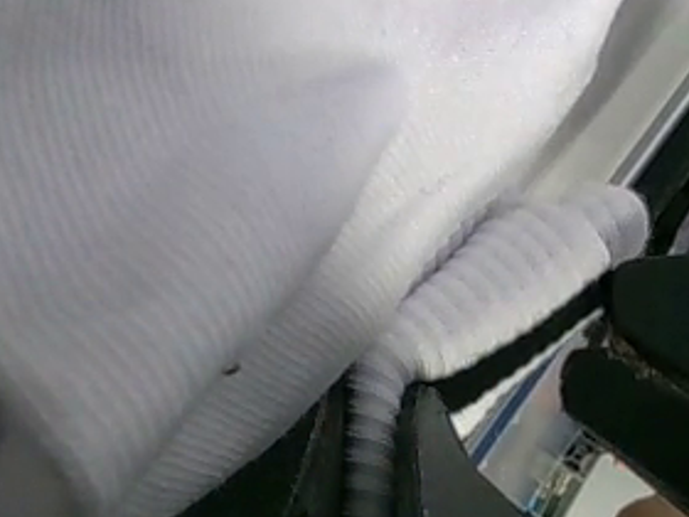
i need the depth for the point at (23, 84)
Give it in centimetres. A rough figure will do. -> 7
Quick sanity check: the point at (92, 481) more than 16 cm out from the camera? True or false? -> False
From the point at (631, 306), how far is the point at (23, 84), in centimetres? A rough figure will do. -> 10
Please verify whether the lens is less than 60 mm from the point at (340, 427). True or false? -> False
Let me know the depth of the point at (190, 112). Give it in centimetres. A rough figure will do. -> 9
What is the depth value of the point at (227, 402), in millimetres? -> 121
